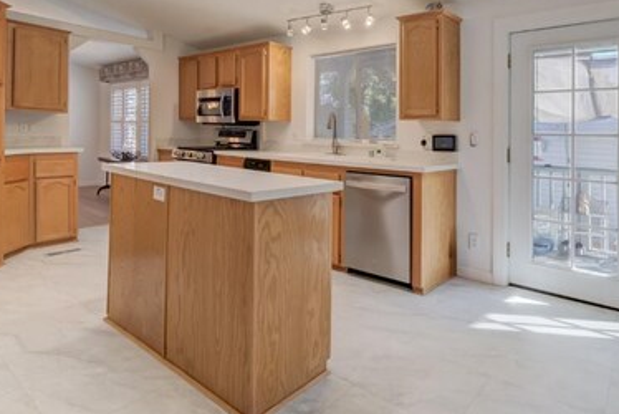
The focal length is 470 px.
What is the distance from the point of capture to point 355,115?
15.0ft

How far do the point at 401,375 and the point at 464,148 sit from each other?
2.09m

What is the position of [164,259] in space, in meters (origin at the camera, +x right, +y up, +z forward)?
(-0.68, -0.25, 2.28)

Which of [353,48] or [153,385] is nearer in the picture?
[153,385]

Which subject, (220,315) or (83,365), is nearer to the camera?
(220,315)

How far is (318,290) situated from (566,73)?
7.77 feet

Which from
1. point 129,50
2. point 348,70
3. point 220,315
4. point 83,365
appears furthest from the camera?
point 129,50

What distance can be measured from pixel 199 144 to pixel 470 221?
407 cm

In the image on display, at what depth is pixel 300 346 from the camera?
2024mm

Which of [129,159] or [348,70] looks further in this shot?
[129,159]

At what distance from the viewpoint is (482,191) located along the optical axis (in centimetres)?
355

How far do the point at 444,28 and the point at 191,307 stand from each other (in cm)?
269

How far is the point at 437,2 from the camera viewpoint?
3.57 meters

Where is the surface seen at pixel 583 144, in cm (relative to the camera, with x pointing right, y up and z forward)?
(187, 42, 302)

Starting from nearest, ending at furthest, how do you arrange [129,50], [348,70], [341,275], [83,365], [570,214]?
[83,365]
[570,214]
[341,275]
[348,70]
[129,50]

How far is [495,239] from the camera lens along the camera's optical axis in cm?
350

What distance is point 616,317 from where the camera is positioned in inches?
112

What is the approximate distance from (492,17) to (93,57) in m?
7.37

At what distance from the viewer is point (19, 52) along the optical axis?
183 inches

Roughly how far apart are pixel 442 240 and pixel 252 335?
2217 millimetres

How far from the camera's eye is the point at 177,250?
2177 millimetres

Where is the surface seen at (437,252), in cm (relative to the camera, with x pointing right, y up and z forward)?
(100, -35, 352)

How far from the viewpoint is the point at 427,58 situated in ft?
11.4
